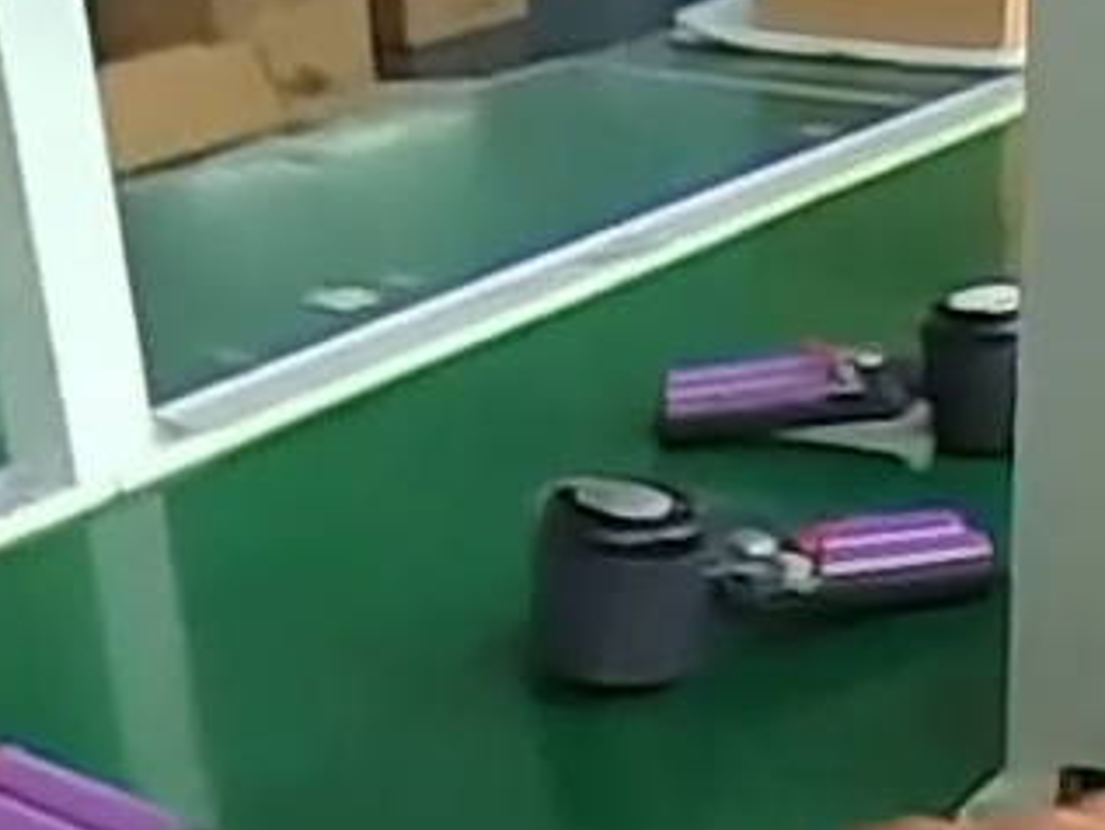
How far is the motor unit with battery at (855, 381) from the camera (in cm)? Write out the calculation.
Edges: (659, 400), (1017, 366)
True size ≈ 14.5 cm
Size in the image = √((1017 - 659)² + (400 - 366)²) = 360 px
Focal length ≈ 2290 px
Distance = focal length × true size / size in the image = 2290 × 14.5 / 360 = 92.2 cm
